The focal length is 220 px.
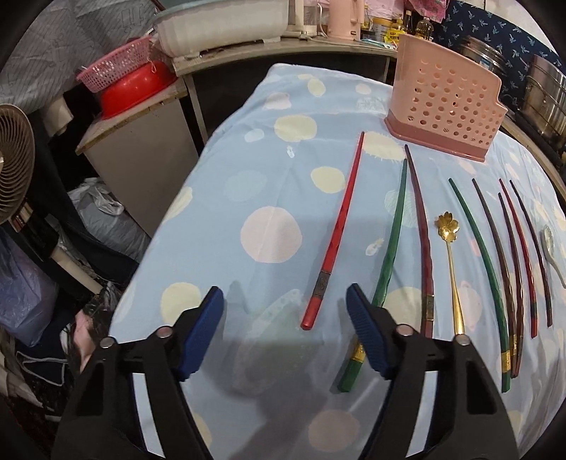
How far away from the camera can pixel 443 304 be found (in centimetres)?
12.6

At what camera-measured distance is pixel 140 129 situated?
18.11 inches

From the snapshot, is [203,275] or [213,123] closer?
[203,275]

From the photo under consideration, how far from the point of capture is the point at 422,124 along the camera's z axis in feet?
0.736

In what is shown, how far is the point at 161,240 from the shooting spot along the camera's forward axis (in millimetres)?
166

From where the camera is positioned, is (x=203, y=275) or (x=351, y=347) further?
(x=203, y=275)

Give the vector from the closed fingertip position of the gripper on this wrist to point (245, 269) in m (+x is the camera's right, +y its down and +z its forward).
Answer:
(-0.026, -0.007, 0.018)

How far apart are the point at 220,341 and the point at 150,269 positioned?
3.31 inches

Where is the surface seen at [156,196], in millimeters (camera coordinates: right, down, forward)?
(-439, -117, 658)

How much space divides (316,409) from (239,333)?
68 mm

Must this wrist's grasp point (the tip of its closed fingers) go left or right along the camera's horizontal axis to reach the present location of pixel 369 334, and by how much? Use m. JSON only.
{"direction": "right", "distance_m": 0.037}

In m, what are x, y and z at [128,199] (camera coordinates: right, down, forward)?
(-0.531, -0.103, 0.602)

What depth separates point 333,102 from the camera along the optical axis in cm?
29.8

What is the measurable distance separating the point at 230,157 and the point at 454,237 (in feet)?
0.798

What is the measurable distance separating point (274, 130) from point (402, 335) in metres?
0.249

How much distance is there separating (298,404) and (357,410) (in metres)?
0.037

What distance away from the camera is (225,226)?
17.1cm

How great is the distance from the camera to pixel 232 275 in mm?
146

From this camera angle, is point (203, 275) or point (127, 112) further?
point (127, 112)

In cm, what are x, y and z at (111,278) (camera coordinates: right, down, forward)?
(-59.7, 17.0, 57.0)

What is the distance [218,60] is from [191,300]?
0.523 meters

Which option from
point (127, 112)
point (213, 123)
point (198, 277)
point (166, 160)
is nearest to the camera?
point (198, 277)

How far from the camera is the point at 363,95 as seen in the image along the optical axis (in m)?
0.311

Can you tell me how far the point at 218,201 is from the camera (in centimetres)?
18.8

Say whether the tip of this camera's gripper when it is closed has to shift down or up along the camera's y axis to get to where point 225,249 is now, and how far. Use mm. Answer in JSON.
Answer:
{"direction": "up", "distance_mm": 20}

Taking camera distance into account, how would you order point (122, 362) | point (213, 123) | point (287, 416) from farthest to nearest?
point (213, 123) → point (287, 416) → point (122, 362)

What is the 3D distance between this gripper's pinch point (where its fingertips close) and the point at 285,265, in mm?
23
